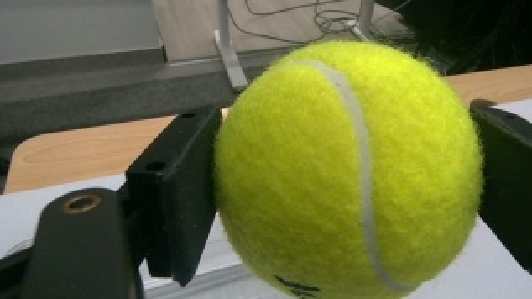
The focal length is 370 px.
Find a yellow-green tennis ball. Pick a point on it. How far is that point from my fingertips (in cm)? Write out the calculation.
Where the fingertips would meet: at (336, 145), depth ≈ 10.8 cm
Yellow-green tennis ball: at (348, 152), depth ≈ 7.5 cm
Forward = object depth - fingertip depth = 7.5 - 10.8 = -3.3 cm
Right of the fingertips ≈ 0.1 cm
Down from the fingertips ≈ 0.3 cm
Straight-line distance = √(forward² + right² + down²) = √((-3.3)² + 0.1² + 0.3²) = 3.3 cm
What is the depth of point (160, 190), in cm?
7.5
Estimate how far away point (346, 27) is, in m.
2.206
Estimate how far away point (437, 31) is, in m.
1.934
